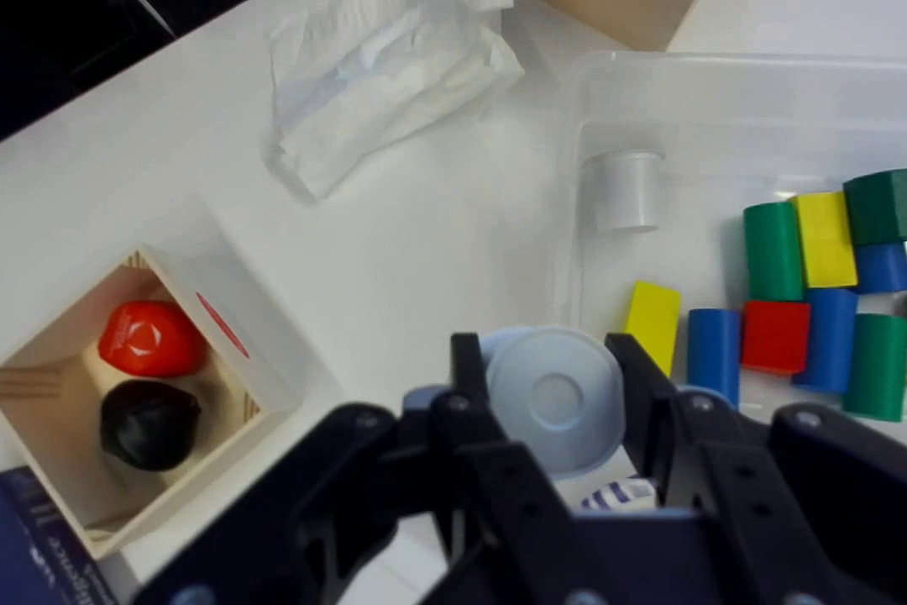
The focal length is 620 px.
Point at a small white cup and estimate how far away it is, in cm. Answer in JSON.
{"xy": [620, 173], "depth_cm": 37.9}
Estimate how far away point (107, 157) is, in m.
0.449
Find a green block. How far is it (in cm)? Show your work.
Position in the image: (888, 202)
Endpoints: (883, 171), (894, 241)
Apparent size = √((894 − 883)² + (241 − 171)²) = 71 px
True size ≈ 4.2 cm
Depth = focal length × true size ÷ apparent size = 620 × 4.2 ÷ 71 = 36.7 cm
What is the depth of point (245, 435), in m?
0.361
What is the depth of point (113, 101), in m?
0.453
